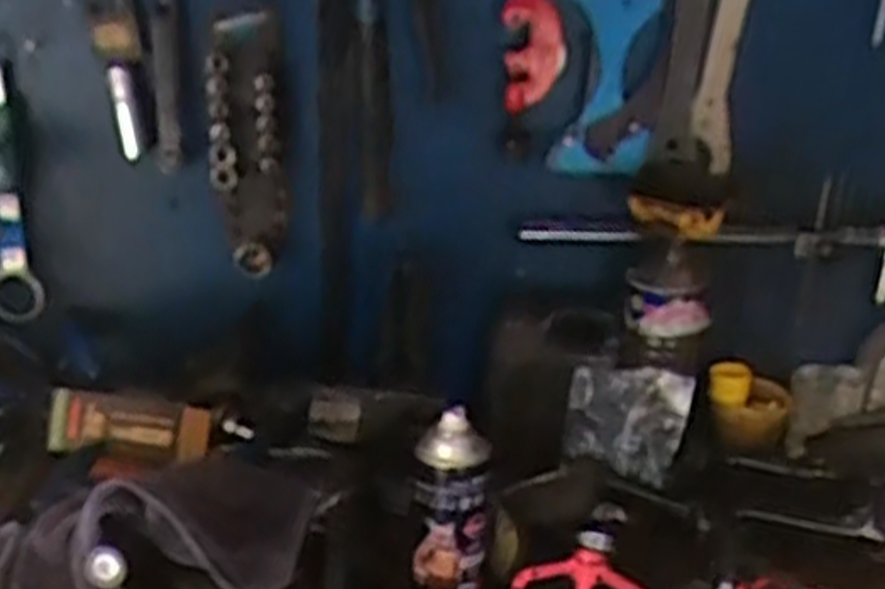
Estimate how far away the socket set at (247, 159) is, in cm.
108.2
